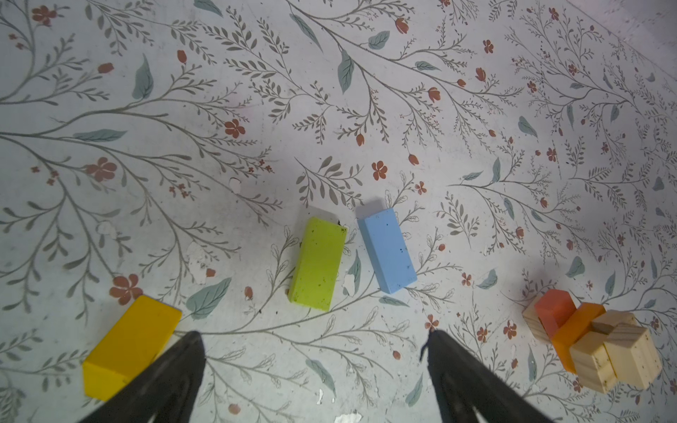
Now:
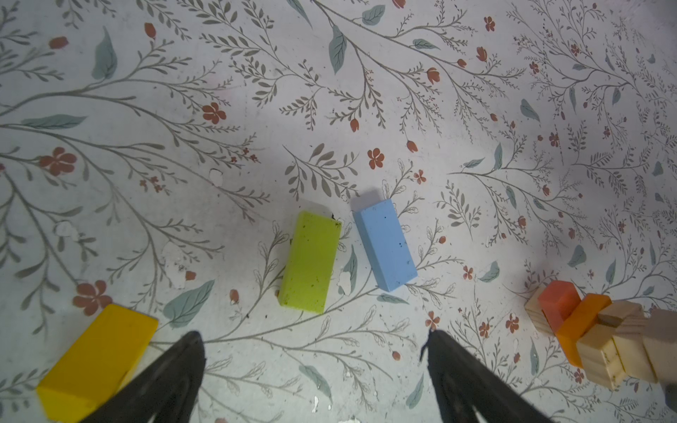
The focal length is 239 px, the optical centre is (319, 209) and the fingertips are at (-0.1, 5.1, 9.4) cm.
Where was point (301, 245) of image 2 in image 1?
[310, 248]
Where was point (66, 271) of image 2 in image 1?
[105, 265]
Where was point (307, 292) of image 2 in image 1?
[315, 291]
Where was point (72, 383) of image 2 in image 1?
[112, 361]
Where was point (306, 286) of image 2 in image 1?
[313, 285]
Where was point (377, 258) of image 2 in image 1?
[380, 262]
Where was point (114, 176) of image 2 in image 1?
[147, 182]
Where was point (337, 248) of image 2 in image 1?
[342, 252]
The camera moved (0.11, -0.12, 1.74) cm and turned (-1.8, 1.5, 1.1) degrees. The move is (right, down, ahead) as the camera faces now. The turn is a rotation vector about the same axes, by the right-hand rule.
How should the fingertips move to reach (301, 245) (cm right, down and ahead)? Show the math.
Same point in image 1: (310, 248)
Lens distortion: small
Without the rotation = (310, 248) rotated by (1.8, -1.5, -1.1) degrees = (304, 241)
Parallax in y = 241 - 245 = -4 px, too small to triangulate
Depth by eye ≈ 16.0 cm
Right of the camera = (x - centre x) × depth / focal length = (301 - 319) × 16.0 / 239 = -1.2 cm
Down from the camera = (y - centre y) × depth / focal length = (245 - 209) × 16.0 / 239 = 2.4 cm
From the fingertips = (right, down, depth) - fingertips = (-1.2, 2.4, 16.0) - (-0.1, 5.1, 9.4) = (-1.1, -2.7, 6.6) cm
Is that point where the fingertips would close? no
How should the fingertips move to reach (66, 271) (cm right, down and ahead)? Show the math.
Same point in image 1: (105, 265)
Lens distortion: small
Without the rotation = (105, 265) rotated by (1.8, -1.5, -1.1) degrees = (96, 263)
Parallax in x = 96 - 66 = 30 px
Pixels from centre = 96 - 319 = -223 px
Depth = (focal length × move right - pixels from centre × move ahead) / parallax = (239 × 0.11 - (-223) × 1.74) / 30 = (26.29 - (-388.02)) / 30 = 414.31 / 30 = 13.8 cm
Right of the camera ≈ -14.7 cm
Down from the camera ≈ 3.4 cm
From the fingertips = (right, down, depth) - fingertips = (-14.7, 3.4, 13.8) - (-0.1, 5.1, 9.4) = (-14.6, -1.7, 4.4) cm
Is that point where the fingertips would close? no
